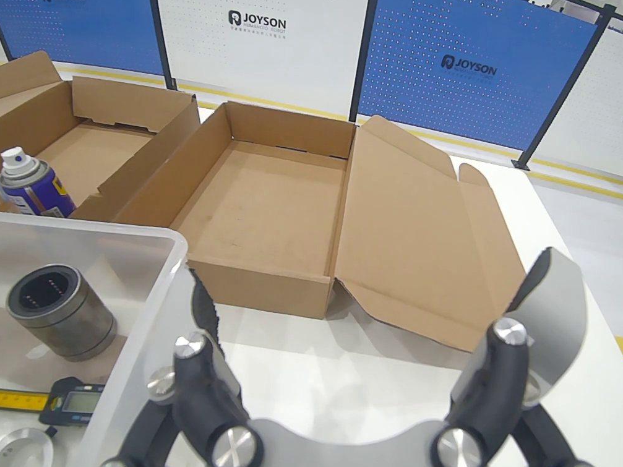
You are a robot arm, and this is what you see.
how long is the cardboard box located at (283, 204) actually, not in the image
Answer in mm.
483 millimetres
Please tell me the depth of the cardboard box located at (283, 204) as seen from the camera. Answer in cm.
41.6 centimetres
